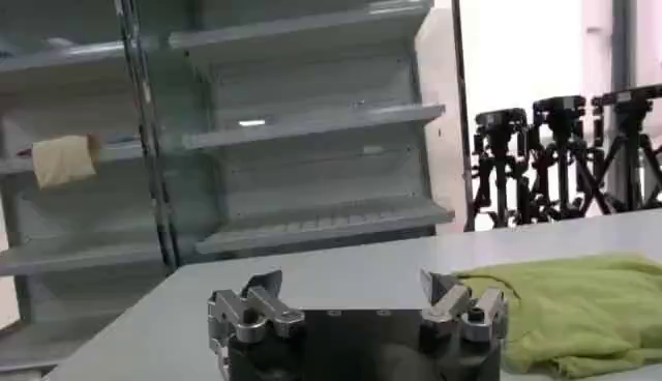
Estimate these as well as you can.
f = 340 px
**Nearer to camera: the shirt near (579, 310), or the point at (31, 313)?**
The shirt near (579, 310).

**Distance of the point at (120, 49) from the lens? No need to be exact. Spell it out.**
One hundred twelve centimetres.

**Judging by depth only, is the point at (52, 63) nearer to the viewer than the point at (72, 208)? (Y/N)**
Y.

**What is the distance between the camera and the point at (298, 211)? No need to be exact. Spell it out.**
One hundred forty-seven centimetres.

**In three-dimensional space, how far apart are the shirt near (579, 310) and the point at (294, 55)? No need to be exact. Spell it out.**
One hundred thirty-four centimetres.

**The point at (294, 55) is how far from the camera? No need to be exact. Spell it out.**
One hundred forty-two centimetres.

